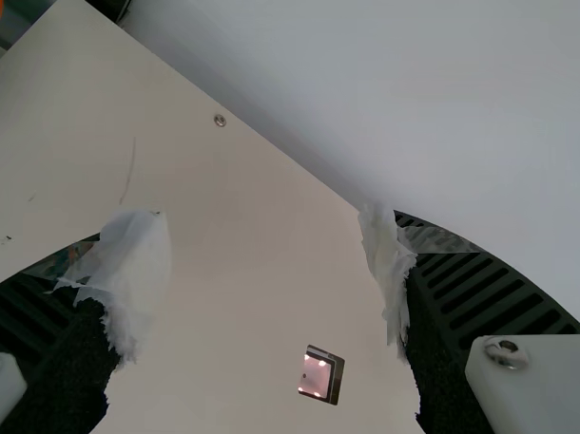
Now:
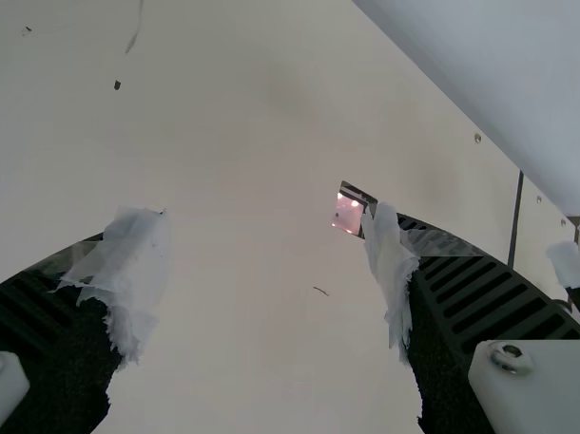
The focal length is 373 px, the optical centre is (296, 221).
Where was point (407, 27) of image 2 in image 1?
[367, 190]
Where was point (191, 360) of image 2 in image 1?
out of view
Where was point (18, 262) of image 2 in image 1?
out of view
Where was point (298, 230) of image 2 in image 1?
[262, 404]
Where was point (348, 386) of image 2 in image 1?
out of view
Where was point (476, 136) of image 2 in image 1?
hidden
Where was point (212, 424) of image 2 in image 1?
out of view
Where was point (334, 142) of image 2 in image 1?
[299, 307]
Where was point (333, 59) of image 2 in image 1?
[298, 228]
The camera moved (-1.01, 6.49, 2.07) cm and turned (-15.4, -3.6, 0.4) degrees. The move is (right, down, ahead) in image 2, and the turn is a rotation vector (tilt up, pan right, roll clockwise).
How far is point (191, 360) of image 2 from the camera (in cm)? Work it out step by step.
Match in image 1: out of view, so can't triangulate
Estimated depth ≈ 29.6 cm
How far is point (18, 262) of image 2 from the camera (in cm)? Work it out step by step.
Match in image 1: out of view, so can't triangulate
Estimated depth ≈ 23.1 cm
